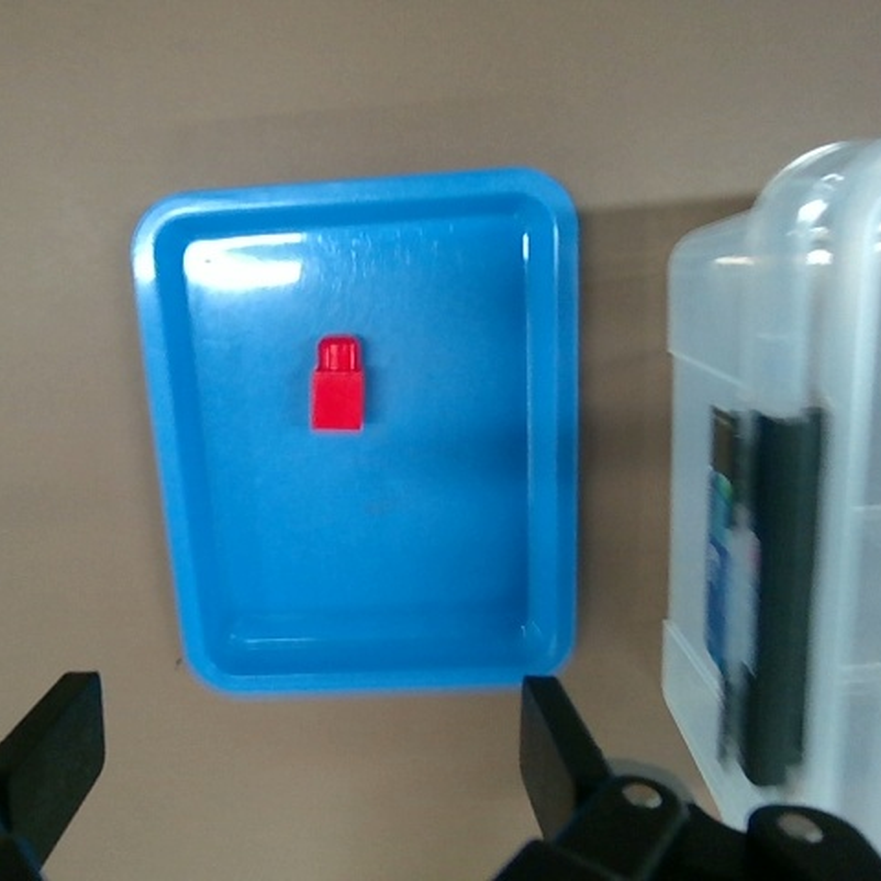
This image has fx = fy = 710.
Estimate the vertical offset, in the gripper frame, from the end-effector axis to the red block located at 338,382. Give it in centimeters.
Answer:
up 7.8
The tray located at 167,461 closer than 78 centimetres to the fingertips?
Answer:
yes
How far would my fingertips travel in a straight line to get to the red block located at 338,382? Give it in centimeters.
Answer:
29.5
